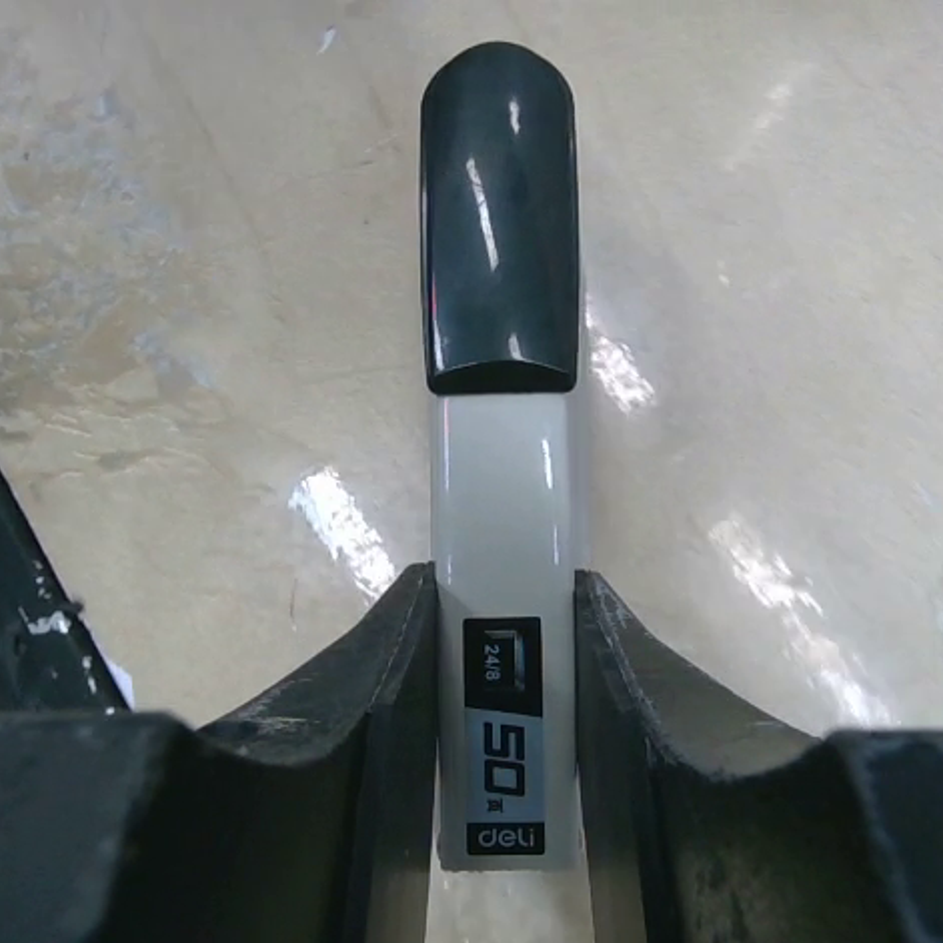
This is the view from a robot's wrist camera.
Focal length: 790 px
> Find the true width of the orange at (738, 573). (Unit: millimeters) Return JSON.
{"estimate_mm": null}
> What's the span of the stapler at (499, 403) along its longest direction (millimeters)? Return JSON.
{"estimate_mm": 136}
